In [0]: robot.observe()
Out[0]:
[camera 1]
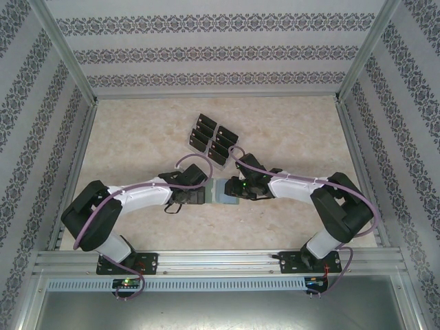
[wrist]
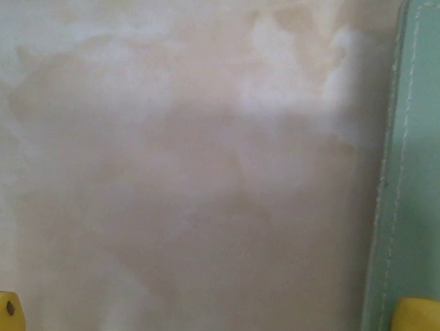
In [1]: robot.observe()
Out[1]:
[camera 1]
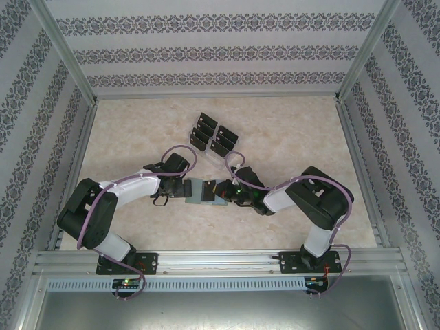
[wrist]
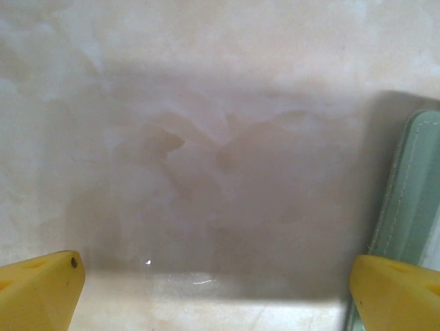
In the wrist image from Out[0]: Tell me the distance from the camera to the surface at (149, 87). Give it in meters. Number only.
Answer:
0.100
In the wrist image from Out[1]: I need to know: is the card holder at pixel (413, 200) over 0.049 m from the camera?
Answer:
yes
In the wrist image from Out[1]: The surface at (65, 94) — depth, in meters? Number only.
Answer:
0.090
